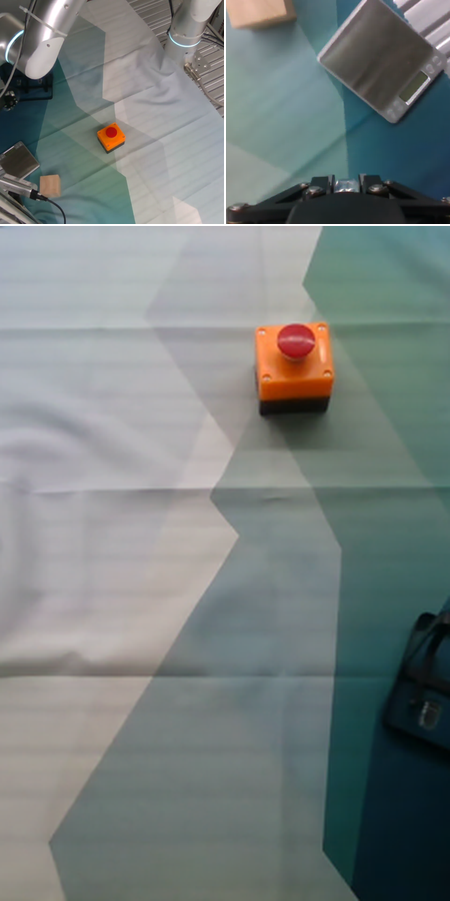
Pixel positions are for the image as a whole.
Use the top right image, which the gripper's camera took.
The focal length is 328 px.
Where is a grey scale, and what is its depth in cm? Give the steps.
Position in the image: (382, 57)
Edges: (342, 24), (421, 93)
Size in the image = √((421 − 342)² + (93 − 24)²) = 105 px
True size ≈ 12.6 cm
Depth = focal length × true size ÷ size in the image = 328 × 12.6 ÷ 105 = 39.4 cm
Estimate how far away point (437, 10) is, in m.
0.400
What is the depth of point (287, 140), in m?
0.419
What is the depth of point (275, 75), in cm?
40.7
